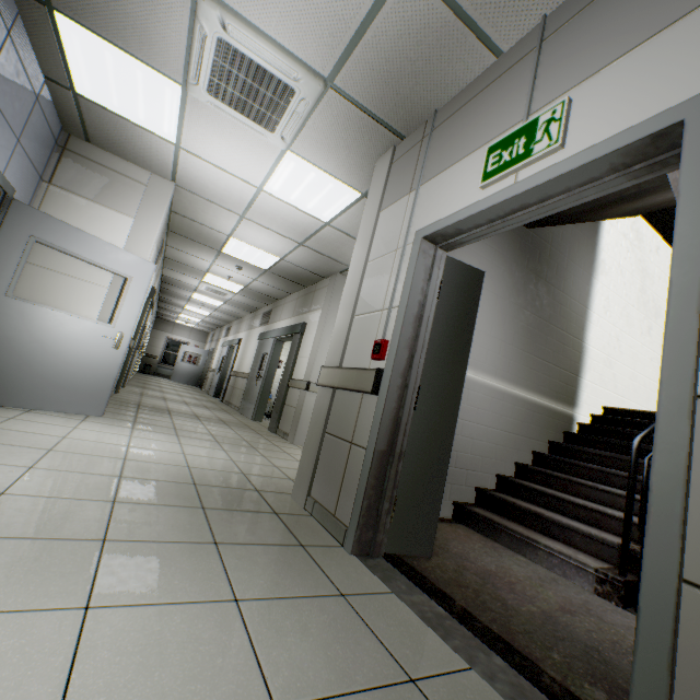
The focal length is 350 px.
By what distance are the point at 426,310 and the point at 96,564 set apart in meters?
2.15

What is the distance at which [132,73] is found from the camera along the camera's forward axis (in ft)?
10.4

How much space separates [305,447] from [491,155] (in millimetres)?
2508

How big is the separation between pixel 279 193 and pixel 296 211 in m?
0.40

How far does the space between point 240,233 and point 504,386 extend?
4.84 m

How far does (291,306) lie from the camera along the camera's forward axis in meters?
8.71

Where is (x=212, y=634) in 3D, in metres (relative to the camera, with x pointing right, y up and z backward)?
(-0.46, -0.96, -1.18)

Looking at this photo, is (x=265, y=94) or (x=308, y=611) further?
(x=265, y=94)

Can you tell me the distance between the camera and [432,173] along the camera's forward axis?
2.60 meters

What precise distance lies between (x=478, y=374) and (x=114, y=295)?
463 centimetres

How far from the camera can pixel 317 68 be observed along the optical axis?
2693 millimetres

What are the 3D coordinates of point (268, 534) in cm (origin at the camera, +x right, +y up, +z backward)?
(-49, -111, -210)

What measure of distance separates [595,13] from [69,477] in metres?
3.92

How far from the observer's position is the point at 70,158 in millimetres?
4367

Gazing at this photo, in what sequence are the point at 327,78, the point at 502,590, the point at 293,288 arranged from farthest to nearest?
the point at 293,288 → the point at 327,78 → the point at 502,590

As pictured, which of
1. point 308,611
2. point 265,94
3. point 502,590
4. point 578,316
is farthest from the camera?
point 578,316

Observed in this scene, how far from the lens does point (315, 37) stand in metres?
2.47

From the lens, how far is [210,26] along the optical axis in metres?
2.52

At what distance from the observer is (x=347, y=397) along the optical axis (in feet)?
8.91

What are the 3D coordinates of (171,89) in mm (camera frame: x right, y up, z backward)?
(-1660, 2421, -3248)

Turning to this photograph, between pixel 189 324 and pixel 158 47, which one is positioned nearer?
pixel 158 47

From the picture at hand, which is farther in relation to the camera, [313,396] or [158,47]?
[313,396]

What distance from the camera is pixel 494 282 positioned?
159 inches
